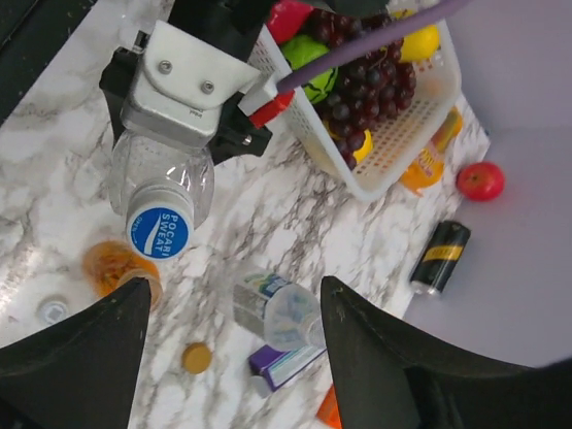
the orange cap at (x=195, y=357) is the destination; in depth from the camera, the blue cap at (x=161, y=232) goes farther
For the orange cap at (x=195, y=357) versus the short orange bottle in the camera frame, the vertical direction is down.
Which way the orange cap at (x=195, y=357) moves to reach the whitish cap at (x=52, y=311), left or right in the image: left.
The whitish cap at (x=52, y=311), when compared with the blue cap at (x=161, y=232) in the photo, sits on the left.
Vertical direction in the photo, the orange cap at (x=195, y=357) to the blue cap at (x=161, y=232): up.
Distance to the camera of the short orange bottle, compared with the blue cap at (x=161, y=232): farther.
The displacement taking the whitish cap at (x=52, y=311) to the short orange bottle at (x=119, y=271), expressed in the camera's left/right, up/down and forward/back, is 87 millimeters right, 47 millimeters up and 47 millimeters back.
